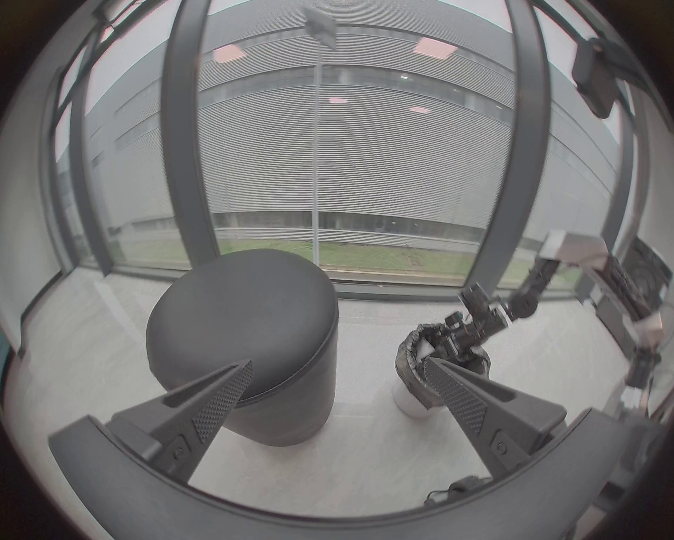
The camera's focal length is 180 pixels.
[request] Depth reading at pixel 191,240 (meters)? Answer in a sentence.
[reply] Pixel 191,240 sits 0.675 m from the camera.
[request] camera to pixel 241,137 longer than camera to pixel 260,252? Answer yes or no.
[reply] yes
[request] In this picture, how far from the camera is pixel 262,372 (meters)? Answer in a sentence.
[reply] Relative to the camera, pixel 262,372 sits at a depth of 0.157 m.
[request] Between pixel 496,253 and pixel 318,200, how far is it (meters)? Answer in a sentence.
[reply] Pixel 496,253 lies at a distance from pixel 318,200 of about 0.835 m.
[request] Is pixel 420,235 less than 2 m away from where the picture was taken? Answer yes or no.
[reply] yes
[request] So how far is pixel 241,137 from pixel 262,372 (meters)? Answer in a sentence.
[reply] From pixel 241,137 to pixel 262,372 it is 0.828 m.
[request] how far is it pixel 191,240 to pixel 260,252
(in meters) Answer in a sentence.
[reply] The 3D distance between pixel 191,240 and pixel 260,252 comes to 0.616 m.
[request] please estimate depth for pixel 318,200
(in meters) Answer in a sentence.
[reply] Measured from the camera, pixel 318,200 is 0.725 m away.
